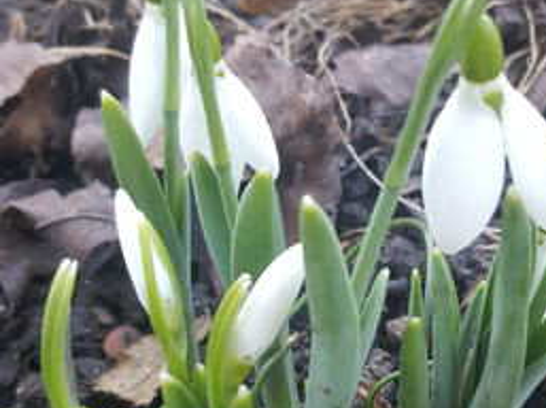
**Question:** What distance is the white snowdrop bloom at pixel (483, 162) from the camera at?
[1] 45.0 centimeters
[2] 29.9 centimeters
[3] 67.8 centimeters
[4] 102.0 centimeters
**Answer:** 2

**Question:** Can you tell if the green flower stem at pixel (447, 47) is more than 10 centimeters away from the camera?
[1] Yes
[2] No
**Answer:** 1

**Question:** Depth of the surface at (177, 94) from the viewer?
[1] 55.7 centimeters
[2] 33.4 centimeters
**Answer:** 2

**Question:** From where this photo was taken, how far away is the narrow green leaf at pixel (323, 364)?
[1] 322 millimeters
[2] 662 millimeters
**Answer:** 1

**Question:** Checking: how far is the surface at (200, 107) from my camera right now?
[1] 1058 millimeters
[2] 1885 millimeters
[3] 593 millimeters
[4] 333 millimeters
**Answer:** 4

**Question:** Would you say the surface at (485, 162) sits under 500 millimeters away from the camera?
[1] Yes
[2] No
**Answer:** 1

